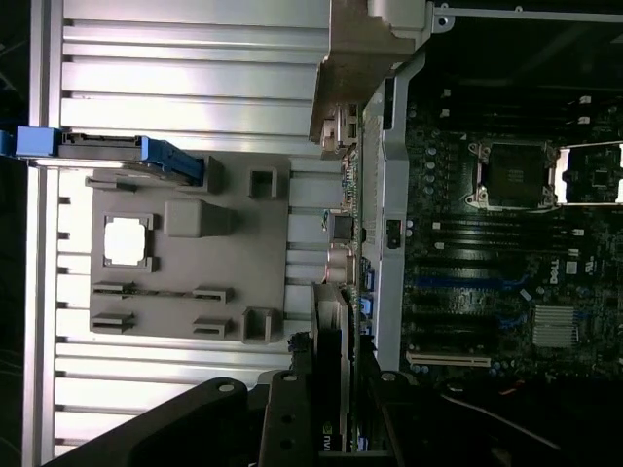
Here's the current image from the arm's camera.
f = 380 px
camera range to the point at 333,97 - 138 millimeters
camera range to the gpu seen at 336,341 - 130 millimeters
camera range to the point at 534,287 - 408 millimeters
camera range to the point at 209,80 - 426 millimeters
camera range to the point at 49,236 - 436 millimeters
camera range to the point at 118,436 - 79 millimeters
